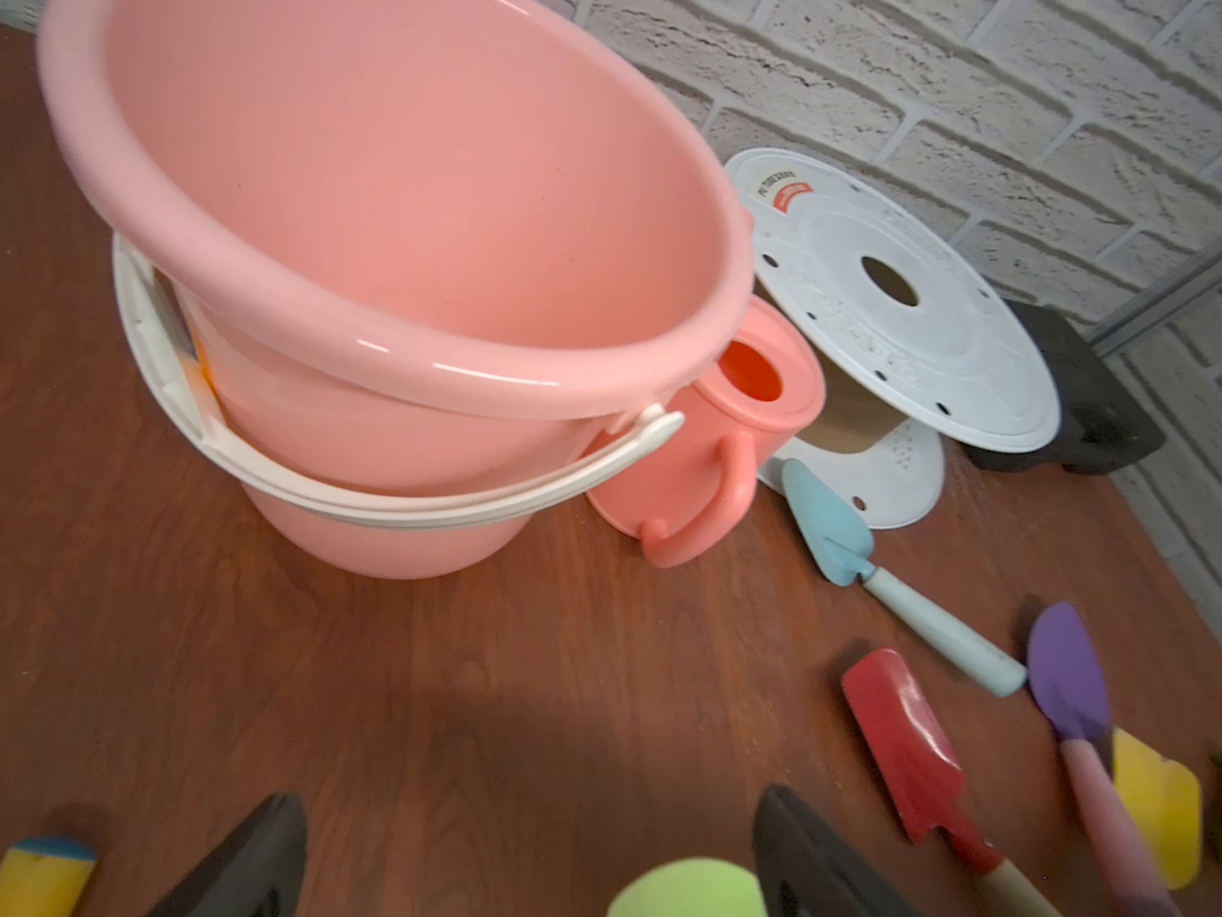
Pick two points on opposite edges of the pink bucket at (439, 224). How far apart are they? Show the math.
Actual span ≈ 20.5 cm
Edges: (120, 288), (749, 288)
Span in the image = 749 - 120 = 629 px
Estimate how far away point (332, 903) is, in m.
0.212
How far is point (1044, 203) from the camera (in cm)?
53.7
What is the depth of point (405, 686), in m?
0.258
